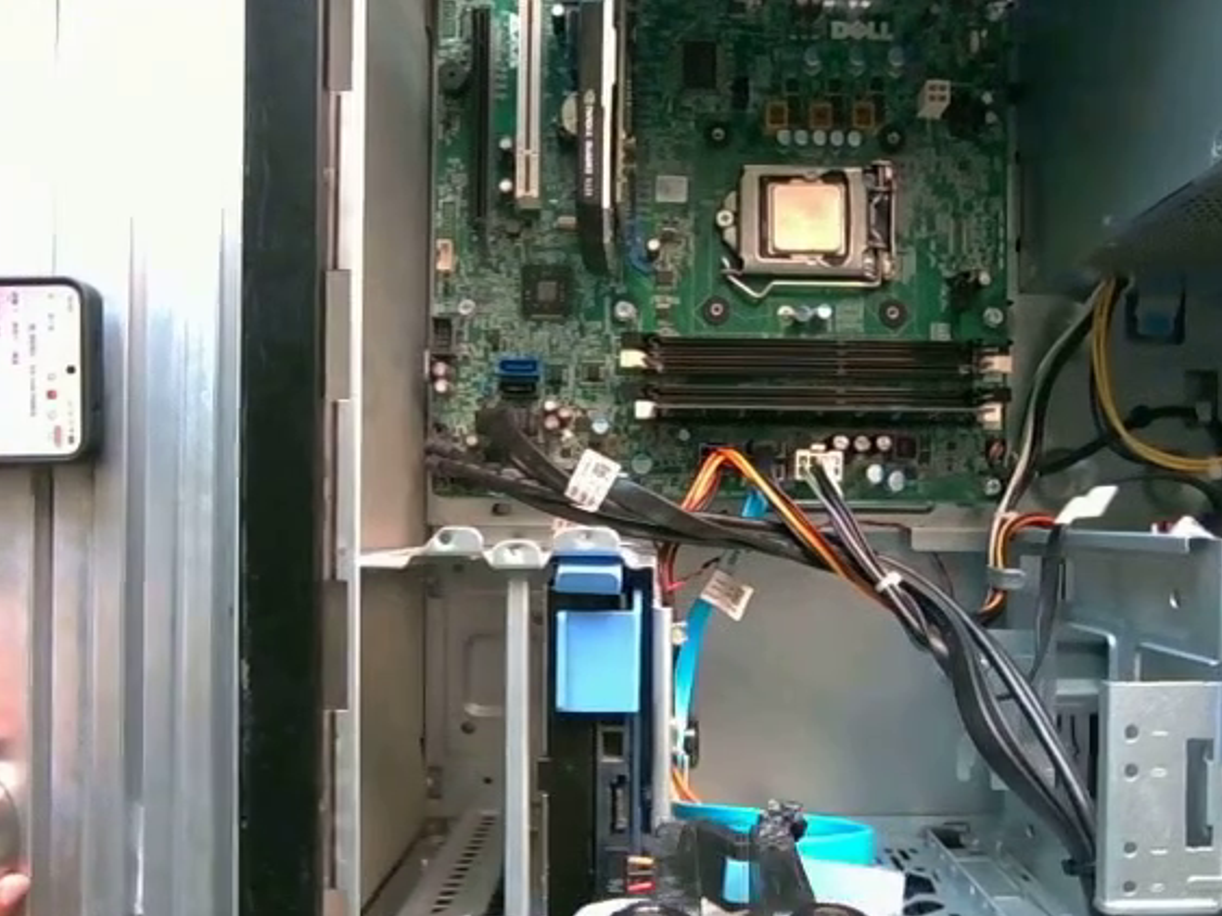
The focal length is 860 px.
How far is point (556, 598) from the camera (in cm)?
22.3
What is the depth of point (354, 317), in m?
0.209
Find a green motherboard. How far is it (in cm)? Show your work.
Location: (719, 220)
Edges: (435, 249), (1008, 249)
Apparent size = 1008 - 435 = 573 px
Real size: about 24.2 cm
Depth = focal length * real size / apparent size = 860 * 24.2 / 573 = 36.3 cm
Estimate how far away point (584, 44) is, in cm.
29.4
